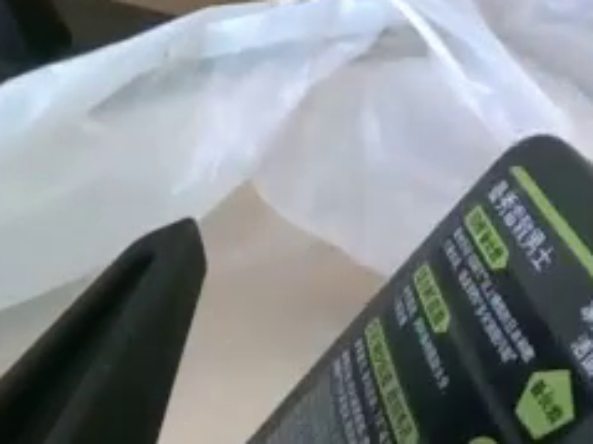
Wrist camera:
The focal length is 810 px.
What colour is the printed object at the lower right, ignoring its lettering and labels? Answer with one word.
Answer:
Black
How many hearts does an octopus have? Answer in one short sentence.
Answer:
An octopus has three hearts.
Can you tell how far the shopping bag seen at (48, 177) is from the camera?
Answer:
7 in
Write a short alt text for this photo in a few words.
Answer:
Dark gripper finger and printed container near white plastic
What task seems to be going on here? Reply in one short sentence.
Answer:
A gripper seems to be putting an item into a bag or taking it out.
